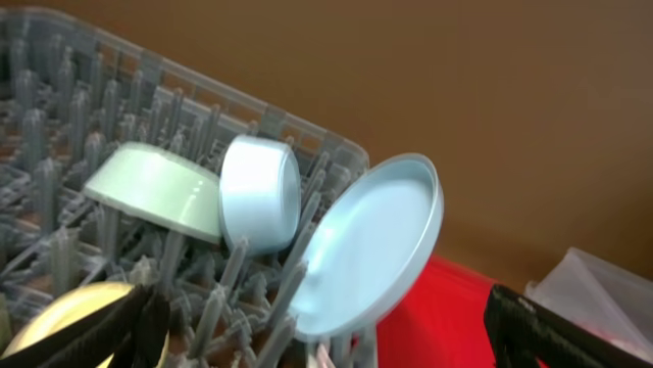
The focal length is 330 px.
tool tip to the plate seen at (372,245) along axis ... 0.19 metres.
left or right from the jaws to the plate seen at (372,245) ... Right.
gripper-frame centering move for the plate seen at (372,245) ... Right 0.04 metres and down 0.12 metres.
